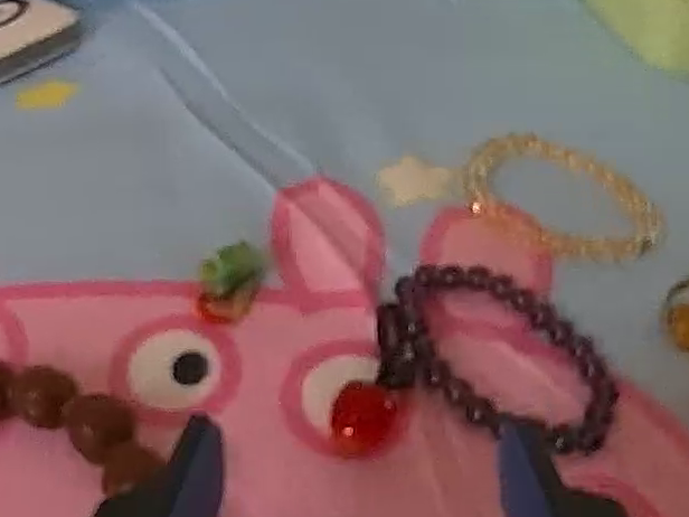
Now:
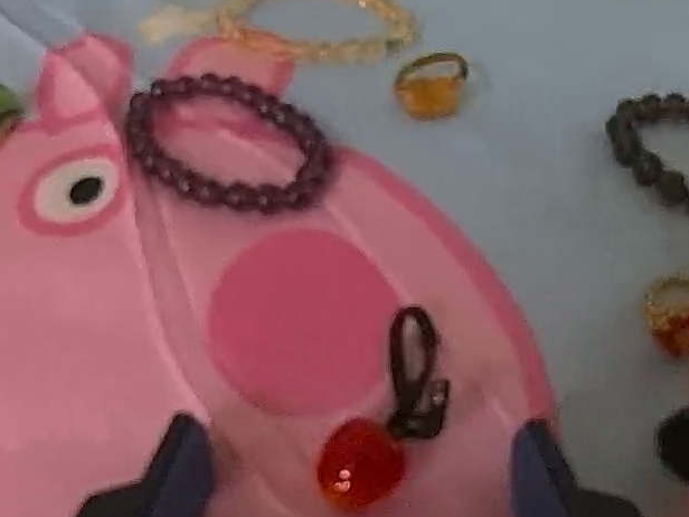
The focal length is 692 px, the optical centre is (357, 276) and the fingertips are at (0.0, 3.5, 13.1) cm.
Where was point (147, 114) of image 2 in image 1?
[418, 309]
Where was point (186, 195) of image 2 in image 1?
[477, 423]
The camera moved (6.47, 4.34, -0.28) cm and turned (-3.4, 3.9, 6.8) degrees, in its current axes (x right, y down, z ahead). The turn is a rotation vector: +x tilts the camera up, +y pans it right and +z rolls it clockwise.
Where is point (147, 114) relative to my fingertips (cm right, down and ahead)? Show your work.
Same point in image 1: (418, 309)
Lens distortion: noticeable, but triangulation still works here
Corrected for the turn = (418, 309) rotated by (3.4, -3.9, -6.8) degrees = (372, 263)
Shift in x = 372 - 147 = 225 px
Pixels from centre = 372 - 357 = 15 px
Depth = (focal length × move right - pixels from centre × move ahead) / shift = (692 × 6.47 - 15 × (-0.28)) / 225 = (4477.24 - (-4.2)) / 225 = 4481.44 / 225 = 19.9 cm
Right of the camera ≈ -6.4 cm
Down from the camera ≈ -4.9 cm
From the fingertips = (right, down, depth) - fingertips = (-6.4, -4.9, 19.9) - (0.0, 3.5, 13.1) = (-6.4, -8.4, 6.8) cm
Between the fingers? no
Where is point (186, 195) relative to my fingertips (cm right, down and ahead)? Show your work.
Same point in image 1: (477, 423)
Lens distortion: small
Corrected for the turn = (477, 423) rotated by (3.4, -3.9, -6.8) degrees = (442, 367)
Shift in x = 442 - 186 = 256 px
Pixels from centre = 442 - 357 = 85 px
Depth = (focal length × move right - pixels from centre × move ahead) / shift = (692 × 6.47 - 85 × (-0.28)) / 256 = (4477.24 - (-23.8)) / 256 = 4501.04 / 256 = 17.6 cm
Right of the camera ≈ -4.5 cm
Down from the camera ≈ -2.1 cm
From the fingertips = (right, down, depth) - fingertips = (-4.5, -2.1, 17.6) - (0.0, 3.5, 13.1) = (-4.5, -5.6, 4.5) cm
Between the fingers? no
